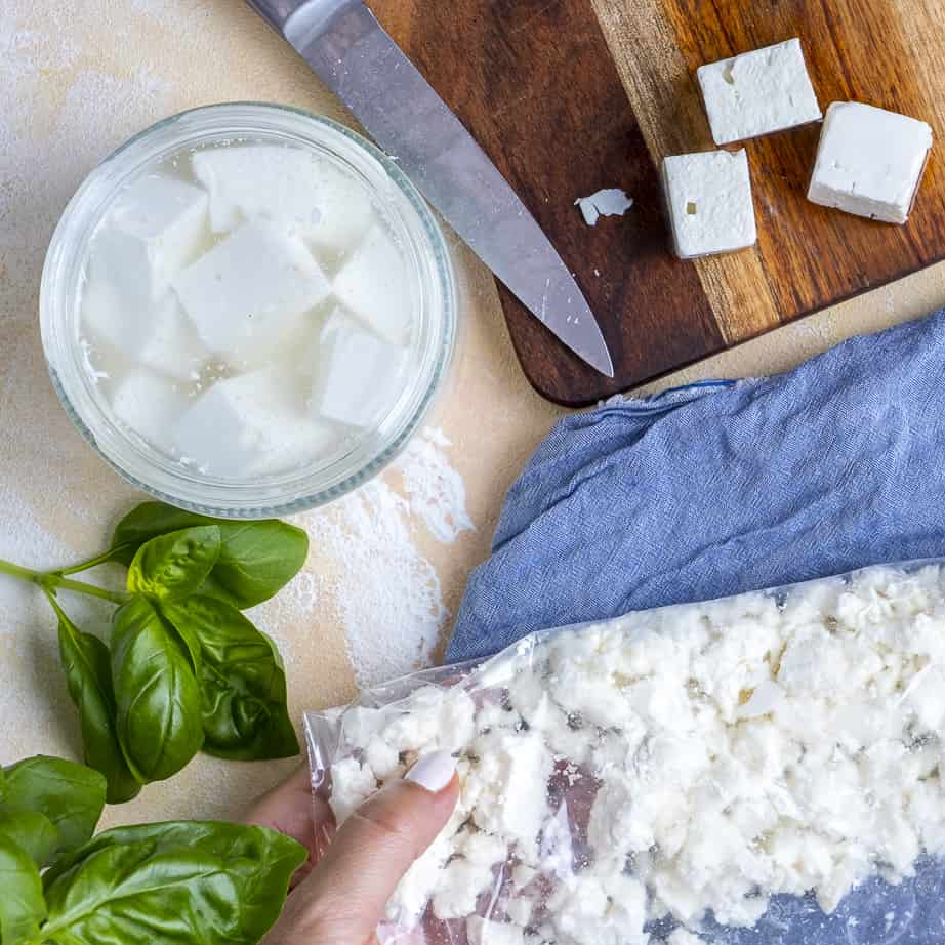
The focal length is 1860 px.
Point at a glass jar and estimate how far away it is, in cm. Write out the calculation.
Pixel: (353, 443)
Edges: (43, 346), (452, 280)
Span in the image = √((452 − 43)² + (346 − 280)²) = 414 px
Real span ≈ 11.2 cm
Distance from the camera = focal length × real span ÷ span in the image = 1860 × 11.2 ÷ 414 = 50.3 cm
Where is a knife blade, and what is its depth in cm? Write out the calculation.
Pixel: (441, 160)
Edges: (312, 2), (611, 374)
Span in the image = √((611 − 312)² + (374 − 2)²) = 477 px
Real span ≈ 13.3 cm
Distance from the camera = focal length × real span ÷ span in the image = 1860 × 13.3 ÷ 477 = 51.9 cm
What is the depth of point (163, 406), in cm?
50.1
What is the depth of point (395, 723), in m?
0.494
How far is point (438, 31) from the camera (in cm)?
52.6
